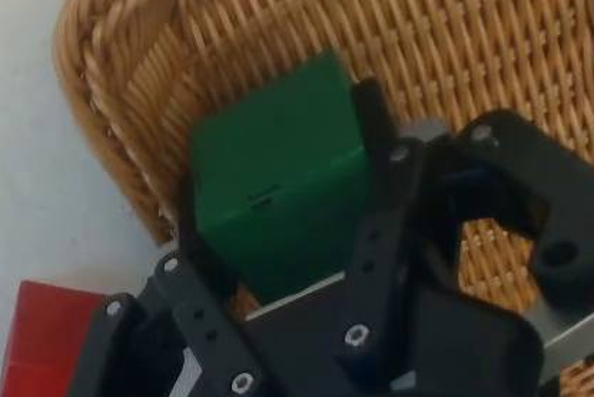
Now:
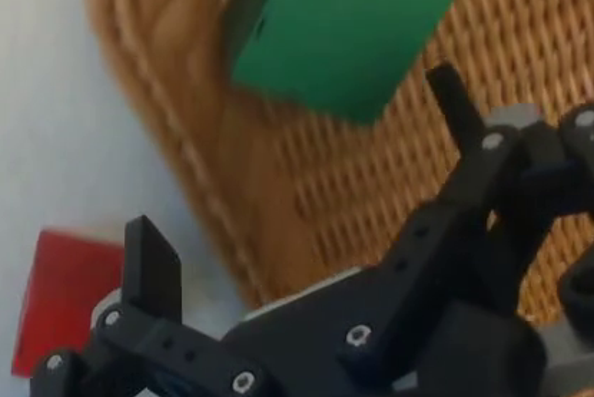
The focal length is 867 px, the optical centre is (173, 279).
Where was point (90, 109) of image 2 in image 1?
[67, 160]
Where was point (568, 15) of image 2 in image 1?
[555, 56]
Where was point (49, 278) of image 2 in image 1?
[28, 334]
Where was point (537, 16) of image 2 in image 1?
[522, 59]
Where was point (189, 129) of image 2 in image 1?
[167, 187]
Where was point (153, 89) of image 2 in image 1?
[128, 149]
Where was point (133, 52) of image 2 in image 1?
[105, 114]
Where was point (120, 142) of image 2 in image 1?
[99, 193]
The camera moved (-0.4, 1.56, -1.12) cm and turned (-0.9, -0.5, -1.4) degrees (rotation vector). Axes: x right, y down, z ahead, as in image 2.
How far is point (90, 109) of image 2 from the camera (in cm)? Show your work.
Match in image 1: (67, 160)
Lens distortion: small
Without the rotation = (67, 160) rotated by (0.9, 0.5, 1.4) degrees = (78, 144)
Disparity in y = 144 - 109 = 35 px
Pixels from centre = 144 - 279 = -135 px
Depth = (focal length * move down - pixels from centre * move ahead) / disparity = (867 * 1.56 - (-135) * (-1.12)) / 35 = (1352.52 - 151.2) / 35 = 1201.32 / 35 = 34.3 cm
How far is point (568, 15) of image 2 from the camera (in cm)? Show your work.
Match in image 1: (555, 56)
Lens distortion: small
Without the rotation = (555, 56) rotated by (0.9, 0.5, 1.4) degrees = (571, 50)
Disparity in y = 50 - 15 = 35 px
Pixels from centre = 50 - 279 = -229 px
Depth = (focal length * move down - pixels from centre * move ahead) / disparity = (867 * 1.56 - (-229) * (-1.12)) / 35 = (1352.52 - 256.48) / 35 = 1096.04 / 35 = 31.3 cm
